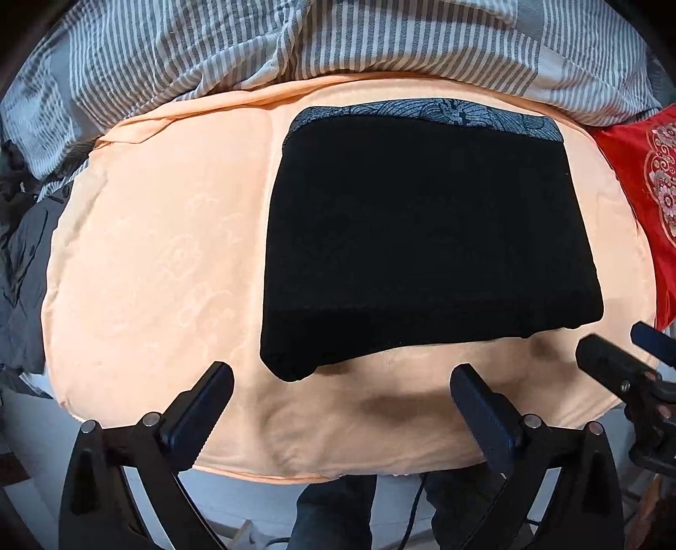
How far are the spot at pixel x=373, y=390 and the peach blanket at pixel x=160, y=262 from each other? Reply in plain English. A straight line from the spot at pixel x=373, y=390 to the peach blanket at pixel x=160, y=262 would be 24.0 centimetres long.
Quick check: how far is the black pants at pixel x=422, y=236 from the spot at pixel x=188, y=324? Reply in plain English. As the crow flies, the black pants at pixel x=422, y=236 to the spot at pixel x=188, y=324 is 21.0 centimetres.
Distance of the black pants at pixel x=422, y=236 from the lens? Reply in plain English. From where the picture was taken, the black pants at pixel x=422, y=236 is about 14.8 centimetres away.
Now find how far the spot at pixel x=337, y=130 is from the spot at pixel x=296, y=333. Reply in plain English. Taking depth into account, the spot at pixel x=296, y=333 and the spot at pixel x=337, y=130 are 13.5 centimetres apart.
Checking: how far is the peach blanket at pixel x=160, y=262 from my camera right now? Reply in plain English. The z-distance from the camera to the peach blanket at pixel x=160, y=262 is 22.4 centimetres.
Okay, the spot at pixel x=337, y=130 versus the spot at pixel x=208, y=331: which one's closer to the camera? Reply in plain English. Comparing the spot at pixel x=337, y=130 and the spot at pixel x=208, y=331, the smaller distance from the camera belongs to the spot at pixel x=337, y=130.
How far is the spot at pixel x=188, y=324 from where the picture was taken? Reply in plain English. Seen from the camera, the spot at pixel x=188, y=324 lies at a depth of 21.2 centimetres.
